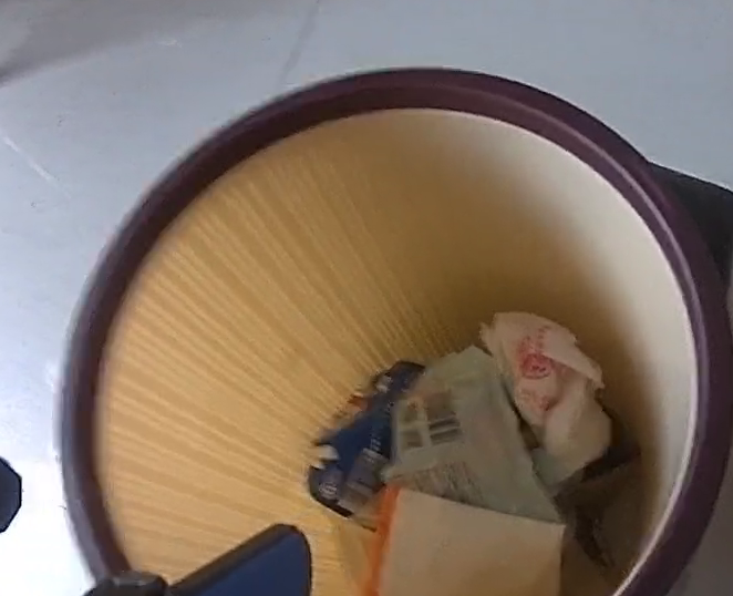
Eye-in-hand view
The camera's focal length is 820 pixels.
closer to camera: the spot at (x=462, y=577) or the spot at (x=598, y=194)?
the spot at (x=598, y=194)

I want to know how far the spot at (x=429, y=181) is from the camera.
361 mm

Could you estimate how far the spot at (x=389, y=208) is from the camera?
383 mm

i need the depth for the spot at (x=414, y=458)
435 mm

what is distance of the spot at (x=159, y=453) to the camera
344 mm

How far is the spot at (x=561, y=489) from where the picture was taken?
429 mm

